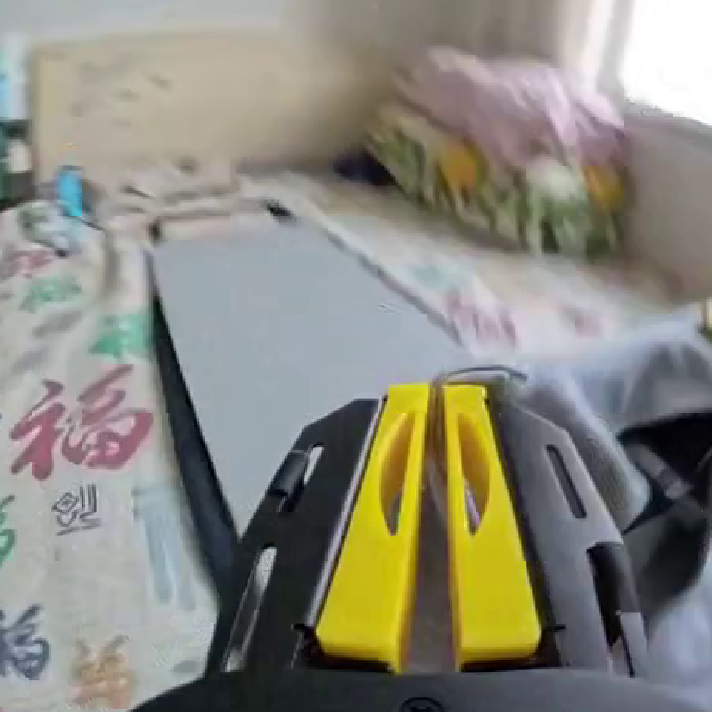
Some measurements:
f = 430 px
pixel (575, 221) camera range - 1.3 metres.
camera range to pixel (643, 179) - 1.4 metres.
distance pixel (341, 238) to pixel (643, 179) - 1.2 metres.
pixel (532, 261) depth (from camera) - 1.4 metres.
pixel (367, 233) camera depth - 1.3 metres.
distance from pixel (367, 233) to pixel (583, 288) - 0.7 metres.
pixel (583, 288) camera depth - 1.2 metres.
